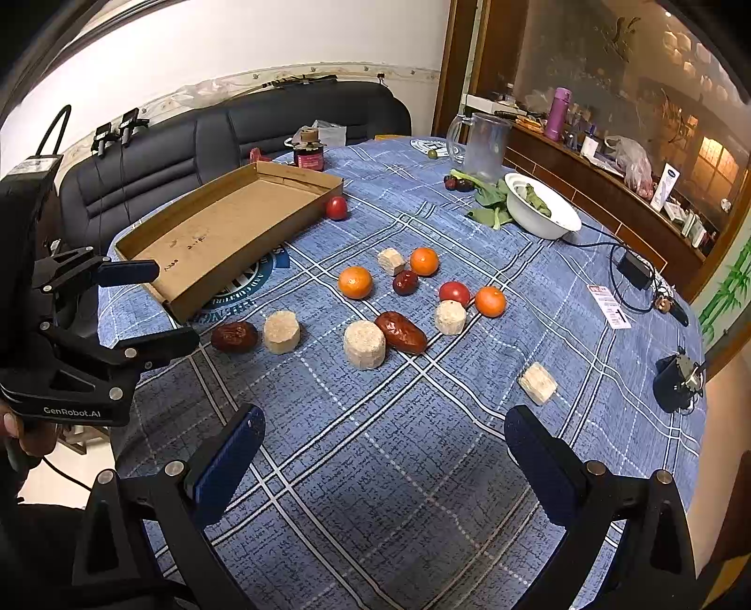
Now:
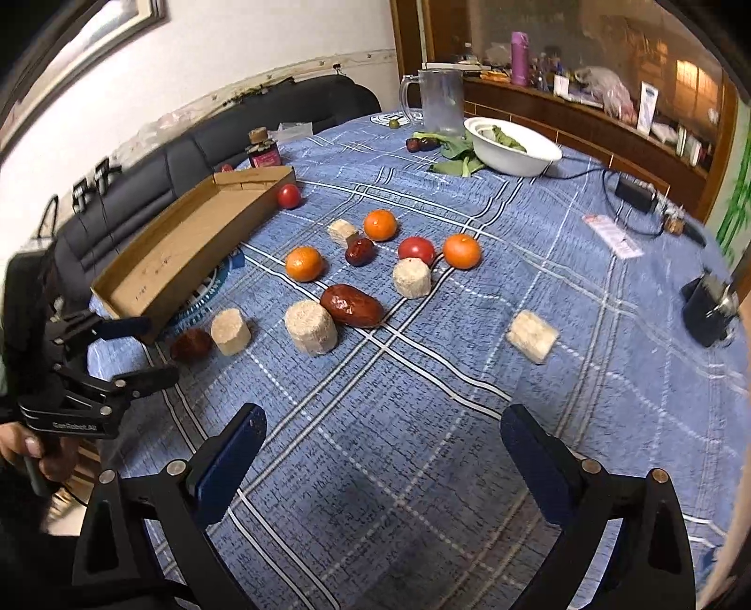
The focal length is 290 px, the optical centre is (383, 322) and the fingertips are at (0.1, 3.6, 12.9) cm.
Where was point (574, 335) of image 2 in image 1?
[566, 387]
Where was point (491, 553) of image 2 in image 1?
[492, 544]
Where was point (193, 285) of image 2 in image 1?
[234, 273]
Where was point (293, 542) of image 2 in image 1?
[335, 529]
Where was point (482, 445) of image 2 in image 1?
[496, 460]
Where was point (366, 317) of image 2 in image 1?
[414, 346]
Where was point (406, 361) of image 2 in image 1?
[440, 387]
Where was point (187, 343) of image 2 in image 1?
[235, 335]
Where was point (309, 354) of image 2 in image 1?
[359, 367]
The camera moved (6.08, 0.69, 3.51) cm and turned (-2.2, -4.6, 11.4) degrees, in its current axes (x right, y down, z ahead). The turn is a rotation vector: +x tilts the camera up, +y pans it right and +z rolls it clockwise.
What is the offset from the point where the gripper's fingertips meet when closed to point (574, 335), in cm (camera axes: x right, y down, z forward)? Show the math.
Match in image 1: (566, 387)
Lens distortion: too large to triangulate
Estimated depth ≈ 20.3 cm
Right of the camera ≈ 15.9 cm
Down from the camera ≈ 1.1 cm
Offset = (right, down, depth) - fingertips = (15.9, 1.1, 20.3) - (0.1, 3.6, 12.9) = (15.8, -2.5, 7.4) cm
Between the fingers? no
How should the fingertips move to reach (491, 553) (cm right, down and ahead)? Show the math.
Match in image 1: (492, 544)
Lens distortion: too large to triangulate
Estimated depth ≈ 11.2 cm
Right of the camera ≈ 5.9 cm
Down from the camera ≈ 12.6 cm
Offset = (right, down, depth) - fingertips = (5.9, 12.6, 11.2) - (0.1, 3.6, 12.9) = (5.8, 9.0, -1.7) cm
Between the fingers? no
